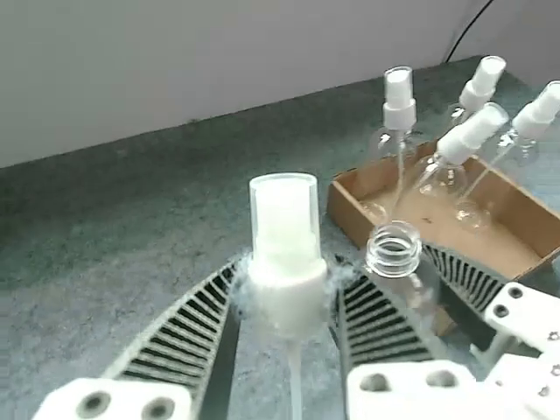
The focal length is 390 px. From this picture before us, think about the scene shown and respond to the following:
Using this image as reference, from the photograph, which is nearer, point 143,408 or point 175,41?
point 143,408

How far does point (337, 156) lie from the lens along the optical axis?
0.64m

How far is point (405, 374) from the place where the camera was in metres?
0.08

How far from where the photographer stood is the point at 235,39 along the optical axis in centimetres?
59.6

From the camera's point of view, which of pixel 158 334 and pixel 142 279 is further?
pixel 142 279

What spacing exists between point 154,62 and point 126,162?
0.15 metres

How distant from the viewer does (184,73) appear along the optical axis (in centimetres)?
59.6

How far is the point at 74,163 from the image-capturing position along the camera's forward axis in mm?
593

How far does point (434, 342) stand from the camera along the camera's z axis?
8.8cm

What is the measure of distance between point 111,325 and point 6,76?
365 mm

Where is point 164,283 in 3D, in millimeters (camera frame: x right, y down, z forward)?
(-128, 83, 434)

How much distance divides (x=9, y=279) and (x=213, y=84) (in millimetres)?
386

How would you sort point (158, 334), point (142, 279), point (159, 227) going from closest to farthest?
point (158, 334), point (142, 279), point (159, 227)

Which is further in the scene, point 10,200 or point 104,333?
point 10,200

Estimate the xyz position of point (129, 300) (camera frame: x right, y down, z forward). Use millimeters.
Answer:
(-158, 97, 414)

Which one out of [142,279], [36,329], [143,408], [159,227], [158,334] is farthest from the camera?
[159,227]

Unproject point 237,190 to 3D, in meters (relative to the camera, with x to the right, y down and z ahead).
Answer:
(-0.061, -0.024, 0.562)

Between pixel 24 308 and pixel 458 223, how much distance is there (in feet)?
1.69

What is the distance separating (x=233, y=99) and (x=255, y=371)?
0.45m

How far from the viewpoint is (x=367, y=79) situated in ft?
2.48

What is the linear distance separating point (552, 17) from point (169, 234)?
2.981 ft

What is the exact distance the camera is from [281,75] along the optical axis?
670 mm

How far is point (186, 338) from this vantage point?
9.4 cm
